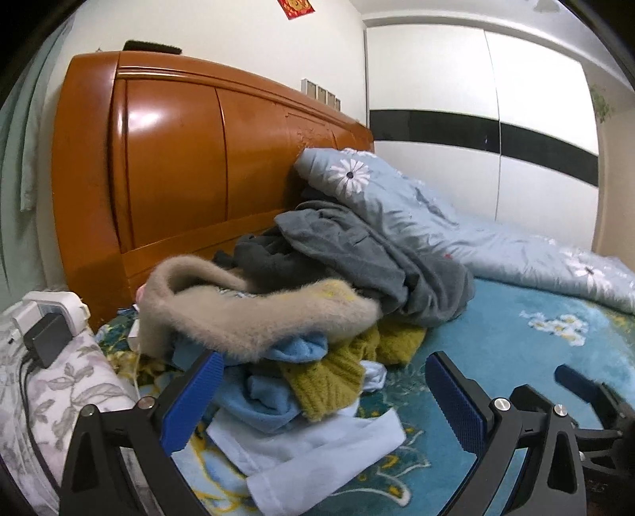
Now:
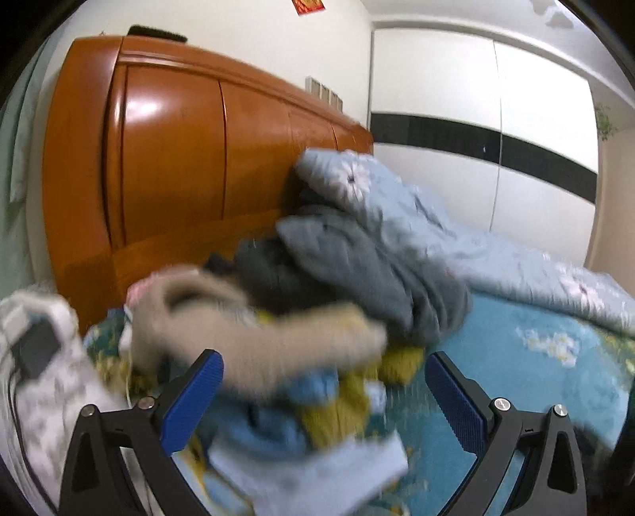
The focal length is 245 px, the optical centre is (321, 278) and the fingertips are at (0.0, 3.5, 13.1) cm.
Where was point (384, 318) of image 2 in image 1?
[377, 294]
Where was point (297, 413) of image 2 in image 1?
[288, 382]
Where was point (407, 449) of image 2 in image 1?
[407, 428]
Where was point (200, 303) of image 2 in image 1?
[201, 287]
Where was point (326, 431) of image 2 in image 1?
[317, 399]
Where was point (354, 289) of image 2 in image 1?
[344, 266]
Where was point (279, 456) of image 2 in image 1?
[273, 428]
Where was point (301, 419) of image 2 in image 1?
[292, 388]
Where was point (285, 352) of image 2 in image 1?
[277, 320]
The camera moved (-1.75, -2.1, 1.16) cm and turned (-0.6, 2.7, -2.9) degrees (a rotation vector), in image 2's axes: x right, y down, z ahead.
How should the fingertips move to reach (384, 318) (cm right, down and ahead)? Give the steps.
In image 1: (377, 294)
Lens distortion: small
With the camera's turn undone = (377, 294) rotated by (0.6, -2.7, 2.9) degrees = (364, 294)
Shift in y = 294 - 318 = -24 px
Pixels from centre = 294 - 278 = 16 px
Depth = (focal length * move down - pixels from centre * move ahead) / shift = (245 * (-2.1) - 16 * 1.16) / (-24) = (-514.5 - 18.56) / (-24) = -533.06 / (-24) = 22.2 cm
Right of the camera: about 5.9 cm
Down from the camera: about 3.8 cm
From the fingertips = (right, down, depth) - fingertips = (5.9, 3.8, 22.2) - (0.0, 3.5, 13.1) = (5.9, 0.3, 9.1) cm
Between the fingers? no
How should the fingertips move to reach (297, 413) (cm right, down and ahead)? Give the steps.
In image 1: (288, 382)
Lens distortion: too large to triangulate
Depth by eye: about 14.8 cm
Right of the camera: about -1.6 cm
Down from the camera: about 9.2 cm
From the fingertips = (right, down, depth) - fingertips = (-1.6, 9.2, 14.8) - (0.0, 3.5, 13.1) = (-1.6, 5.7, 1.7) cm
Between the fingers? no
